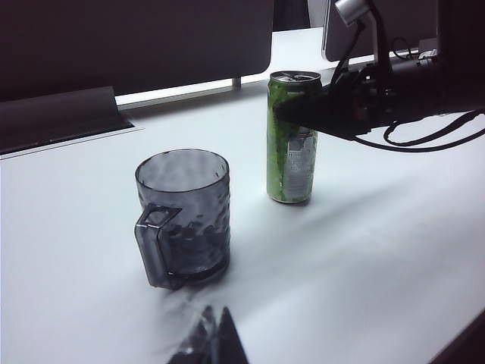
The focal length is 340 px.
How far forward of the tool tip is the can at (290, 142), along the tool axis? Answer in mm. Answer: approximately 271 mm
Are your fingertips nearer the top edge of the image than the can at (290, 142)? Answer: no
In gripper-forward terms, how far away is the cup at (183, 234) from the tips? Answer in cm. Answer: approximately 14.7 cm
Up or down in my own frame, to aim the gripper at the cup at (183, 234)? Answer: down
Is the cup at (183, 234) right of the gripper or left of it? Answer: left
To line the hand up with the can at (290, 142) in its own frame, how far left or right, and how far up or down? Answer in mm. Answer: 50 mm right / 58 mm down
